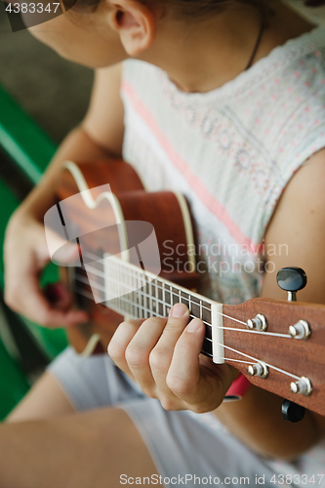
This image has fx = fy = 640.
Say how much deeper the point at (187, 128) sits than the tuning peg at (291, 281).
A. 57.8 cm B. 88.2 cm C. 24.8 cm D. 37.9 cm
C
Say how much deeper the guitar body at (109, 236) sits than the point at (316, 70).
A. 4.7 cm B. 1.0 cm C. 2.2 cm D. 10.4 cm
D
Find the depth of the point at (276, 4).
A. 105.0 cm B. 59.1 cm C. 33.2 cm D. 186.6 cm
B
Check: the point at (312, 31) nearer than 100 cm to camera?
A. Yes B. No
A
